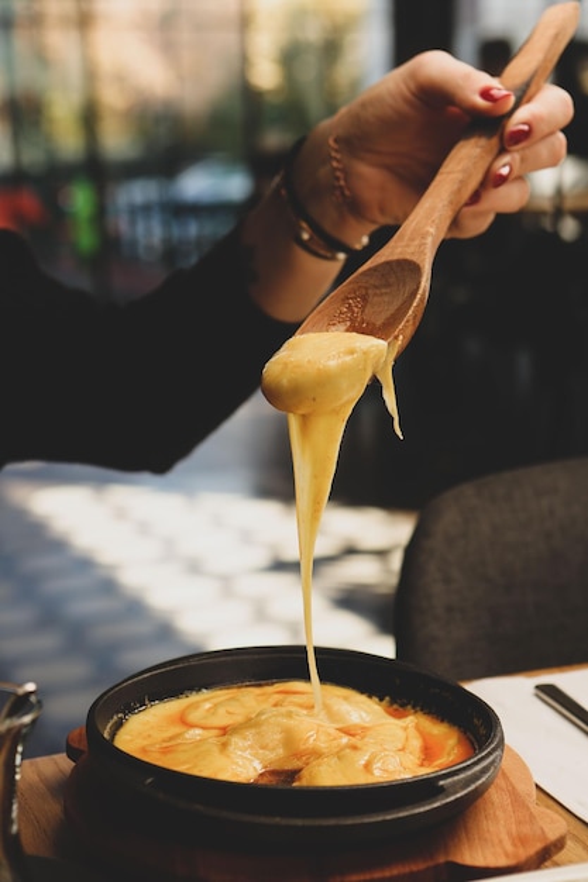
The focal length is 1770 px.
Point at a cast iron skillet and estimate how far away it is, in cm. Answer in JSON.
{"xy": [284, 800], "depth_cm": 76.0}
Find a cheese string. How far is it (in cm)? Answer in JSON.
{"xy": [322, 429], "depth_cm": 90.4}
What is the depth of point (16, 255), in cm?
123.8
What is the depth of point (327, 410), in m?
0.90
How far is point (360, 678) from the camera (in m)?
0.91
